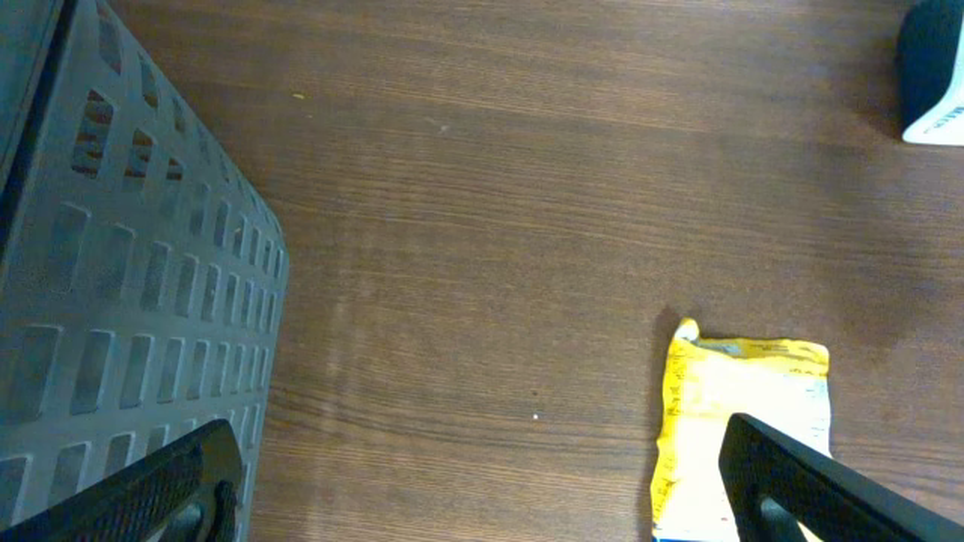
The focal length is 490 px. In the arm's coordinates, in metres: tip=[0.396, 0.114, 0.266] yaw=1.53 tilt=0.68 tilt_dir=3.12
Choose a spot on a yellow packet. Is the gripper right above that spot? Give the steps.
Yellow packet: at (731, 375)
Spot straight below the gripper: (486, 401)
Gap right in the picture ≈ 0.173 m
Gap up in the picture ≈ 0.019 m
Picture right, in the arm's axes = (cos(yaw), sin(yaw)) = (cos(1.53), sin(1.53)) = (0.041, 0.999)
Picture up, in the arm's axes = (-sin(yaw), cos(yaw)) = (-0.999, 0.041)
Move = gap right × picture right + gap up × picture up = 0.173 × (0.041, 0.999) + 0.019 × (-0.999, 0.041) = (-0.012, 0.174) m
Target = tip + move = (0.396, 0.114) + (-0.012, 0.174) = (0.384, 0.288) m
Length of the move = √((-0.012)² + 0.174²) = 0.174 m
Lined up (within 0.02 m)? 0.174 ≥ 0.02, so no
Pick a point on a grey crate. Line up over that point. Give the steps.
Grey crate: at (145, 268)
Spot straight below the gripper: (486, 401)
Gap right in the picture ≈ -0.136 m
Gap up in the picture ≈ 0.055 m
Picture right, in the arm's axes = (cos(yaw), sin(yaw)) = (cos(1.53), sin(1.53)) = (0.041, 0.999)
Picture up, in the arm's axes = (-sin(yaw), cos(yaw)) = (-0.999, 0.041)
Move = gap right × picture right + gap up × picture up = -0.136 × (0.041, 0.999) + 0.055 × (-0.999, 0.041) = (-0.061, -0.134) m
Target = tip + move = (0.396, 0.114) + (-0.061, -0.134) = (0.335, -0.020) m
Length of the move = √((-0.061)² + (-0.134)²) = 0.147 m
Lined up already (within 0.02 m)? 0.147 ≥ 0.02, so no
